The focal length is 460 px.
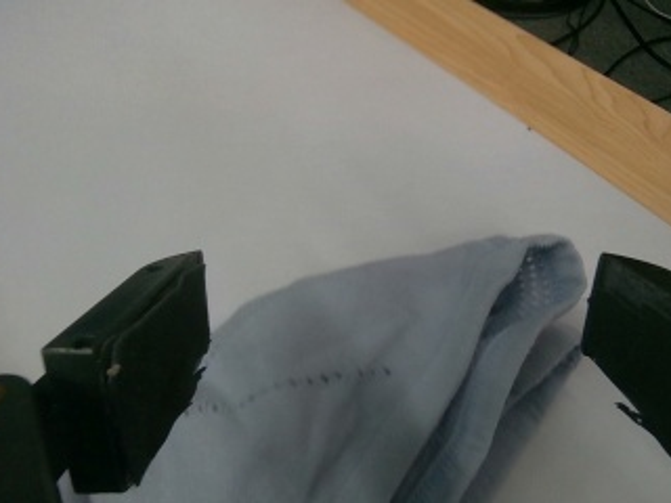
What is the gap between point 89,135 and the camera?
0.946 feet

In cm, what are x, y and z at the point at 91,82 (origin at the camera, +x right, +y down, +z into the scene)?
(-16.7, -11.6, 31.6)

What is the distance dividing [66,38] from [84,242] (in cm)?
19.9

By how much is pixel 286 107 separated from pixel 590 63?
4.189 feet

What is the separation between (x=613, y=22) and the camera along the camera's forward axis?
1.322 m

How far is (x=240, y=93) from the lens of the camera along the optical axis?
29.9 centimetres

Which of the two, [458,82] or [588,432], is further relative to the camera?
[458,82]

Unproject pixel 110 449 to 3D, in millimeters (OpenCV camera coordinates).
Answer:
(-31, 27, 63)

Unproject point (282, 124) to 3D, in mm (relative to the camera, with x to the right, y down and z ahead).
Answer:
(-32, -78, 280)

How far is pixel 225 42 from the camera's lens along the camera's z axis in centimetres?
32.9

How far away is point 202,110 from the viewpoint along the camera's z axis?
29.3cm

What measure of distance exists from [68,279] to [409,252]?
0.561ft

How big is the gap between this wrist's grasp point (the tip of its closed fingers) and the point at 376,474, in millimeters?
77

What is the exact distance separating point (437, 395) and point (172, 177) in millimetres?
191

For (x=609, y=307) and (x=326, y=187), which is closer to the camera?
(x=609, y=307)

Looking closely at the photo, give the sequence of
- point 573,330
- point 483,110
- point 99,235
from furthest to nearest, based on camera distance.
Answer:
1. point 483,110
2. point 99,235
3. point 573,330

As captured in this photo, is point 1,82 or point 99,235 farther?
point 1,82

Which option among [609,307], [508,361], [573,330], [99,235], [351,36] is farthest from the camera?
[351,36]

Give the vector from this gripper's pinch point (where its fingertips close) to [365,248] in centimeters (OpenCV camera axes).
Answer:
(0.3, -0.8, 11.5)

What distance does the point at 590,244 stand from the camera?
0.219 meters

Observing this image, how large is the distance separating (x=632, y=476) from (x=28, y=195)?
12.74 inches

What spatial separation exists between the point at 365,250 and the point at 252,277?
0.187ft

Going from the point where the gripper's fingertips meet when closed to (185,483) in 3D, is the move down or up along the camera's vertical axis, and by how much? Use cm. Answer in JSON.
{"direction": "down", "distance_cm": 7.3}

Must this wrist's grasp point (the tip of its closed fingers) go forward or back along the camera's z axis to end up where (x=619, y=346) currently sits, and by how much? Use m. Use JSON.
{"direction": "back", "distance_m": 0.031}

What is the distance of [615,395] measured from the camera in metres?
0.181

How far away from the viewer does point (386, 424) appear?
0.158 metres

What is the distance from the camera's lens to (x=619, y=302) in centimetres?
8.1
